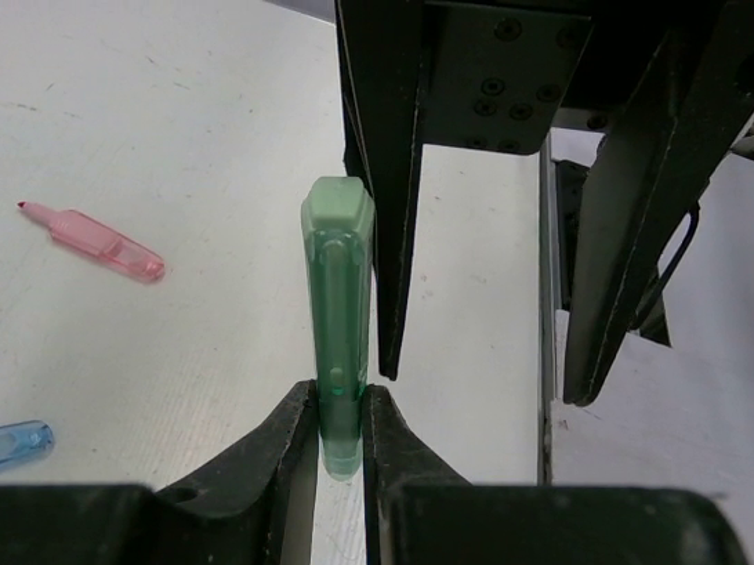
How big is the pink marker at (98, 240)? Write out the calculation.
True size ~ 11.8 cm
Edges: (20, 203), (164, 273)
Size in the image = sqrt((164 - 20)**2 + (273 - 203)**2) = 160 px
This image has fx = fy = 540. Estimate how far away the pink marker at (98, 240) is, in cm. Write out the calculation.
Distance = focal length * true size / size in the image = 540 * 11.8 / 160 = 39.8 cm
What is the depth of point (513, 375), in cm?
43.3
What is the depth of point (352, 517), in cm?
34.6
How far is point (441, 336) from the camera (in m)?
0.436
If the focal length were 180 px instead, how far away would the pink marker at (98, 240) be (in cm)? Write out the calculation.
Distance = focal length * true size / size in the image = 180 * 11.8 / 160 = 13.3 cm
